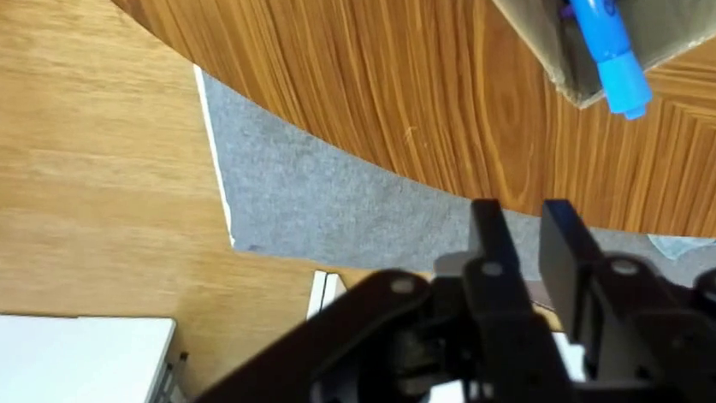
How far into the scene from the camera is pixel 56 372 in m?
2.54

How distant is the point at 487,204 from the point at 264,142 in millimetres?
958

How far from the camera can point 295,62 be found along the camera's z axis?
41.4 centimetres

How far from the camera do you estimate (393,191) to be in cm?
110.3

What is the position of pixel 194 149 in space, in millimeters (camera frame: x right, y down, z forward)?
(-464, -151, 1833)

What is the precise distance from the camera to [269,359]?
102mm

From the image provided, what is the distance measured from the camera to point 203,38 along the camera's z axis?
16.14 inches

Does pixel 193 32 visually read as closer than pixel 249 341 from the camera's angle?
Yes

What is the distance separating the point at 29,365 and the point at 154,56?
1591mm

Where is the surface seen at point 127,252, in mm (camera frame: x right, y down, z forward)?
(-796, 176, 2267)

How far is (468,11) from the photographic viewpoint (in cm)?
36.6

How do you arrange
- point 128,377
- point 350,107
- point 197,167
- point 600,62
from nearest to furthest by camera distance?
point 600,62 → point 350,107 → point 197,167 → point 128,377

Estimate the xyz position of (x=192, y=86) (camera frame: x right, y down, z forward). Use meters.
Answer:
(-0.425, -0.297, 1.647)

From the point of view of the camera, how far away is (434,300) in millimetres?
123

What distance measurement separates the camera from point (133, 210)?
2083 millimetres

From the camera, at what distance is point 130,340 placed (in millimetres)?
2591

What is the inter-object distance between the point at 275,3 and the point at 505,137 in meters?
0.18

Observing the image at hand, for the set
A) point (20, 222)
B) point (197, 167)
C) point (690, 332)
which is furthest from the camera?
point (20, 222)

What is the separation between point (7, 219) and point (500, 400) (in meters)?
2.42

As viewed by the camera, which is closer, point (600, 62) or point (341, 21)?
point (600, 62)

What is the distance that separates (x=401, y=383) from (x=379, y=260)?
46.39 inches

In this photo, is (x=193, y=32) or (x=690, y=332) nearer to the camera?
(x=690, y=332)
